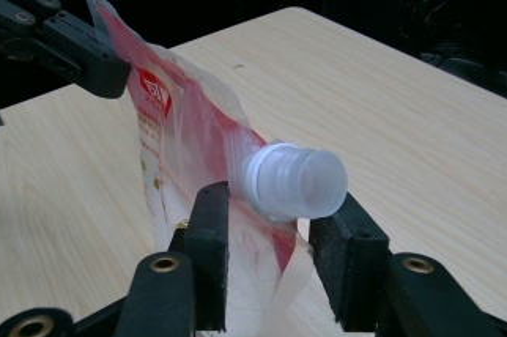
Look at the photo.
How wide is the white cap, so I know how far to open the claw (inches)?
0.7
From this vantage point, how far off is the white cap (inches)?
3.0
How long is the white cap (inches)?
1.0
